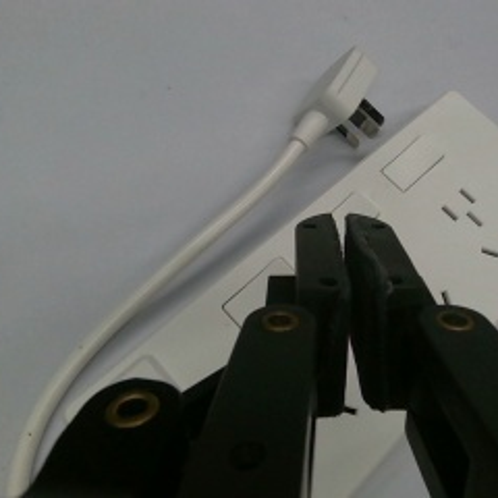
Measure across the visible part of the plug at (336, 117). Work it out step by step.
Real size ≈ 4.1 cm
Edge pixels: (307, 146), (371, 83)
Size in the image = √((371 - 307)² + (146 - 83)²) = 90 px
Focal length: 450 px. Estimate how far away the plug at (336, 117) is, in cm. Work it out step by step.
Depth = focal length × real size / size in the image = 450 × 4.1 / 90 = 20.5 cm
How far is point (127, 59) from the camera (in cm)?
23.0
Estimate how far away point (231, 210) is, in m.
0.186
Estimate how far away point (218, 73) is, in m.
0.234
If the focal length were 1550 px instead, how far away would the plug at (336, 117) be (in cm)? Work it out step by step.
Depth = focal length × real size / size in the image = 1550 × 4.1 / 90 = 70.6 cm
